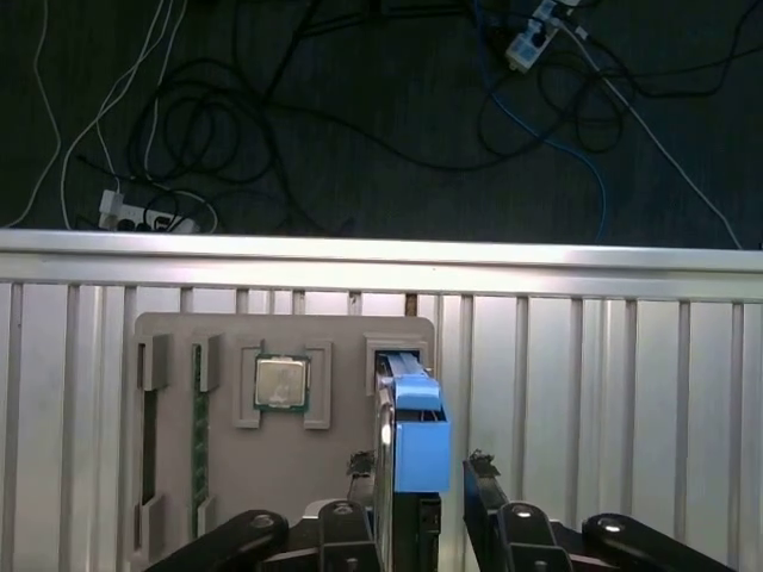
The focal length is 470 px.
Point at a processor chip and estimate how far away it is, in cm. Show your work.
Position in the image: (279, 374)
Edge pixels: (280, 410), (282, 356)
Size in pixels = sqrt((282 - 280)^2 + (410 - 356)^2) = 54 px
True size ≈ 3.6 cm
Depth = focal length * true size / size in pixels = 470 * 3.6 / 54 = 31.3 cm
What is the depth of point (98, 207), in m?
1.163
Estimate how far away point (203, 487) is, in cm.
31.3
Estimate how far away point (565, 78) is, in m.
1.160
